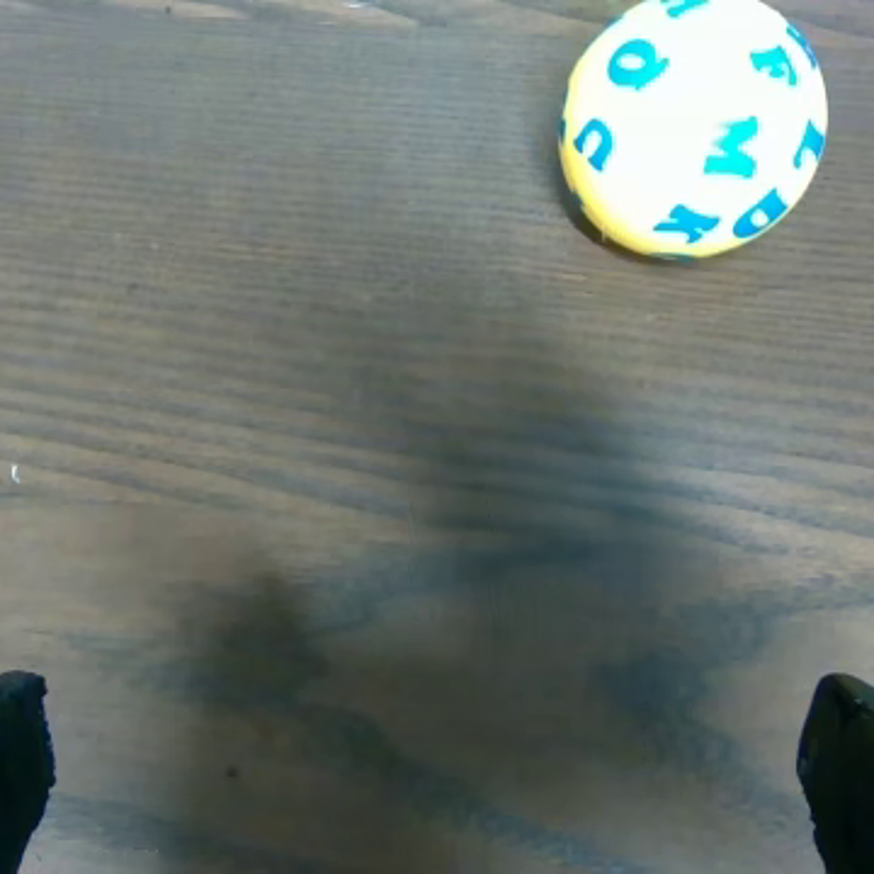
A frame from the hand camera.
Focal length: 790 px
The yellow ball seen at <695, 100> has a depth from the camera of 17.4cm.
Aiming the tool tip at the yellow ball seen at <695, 100> without moving forward requires 6.3cm to the right and 6.3cm up.
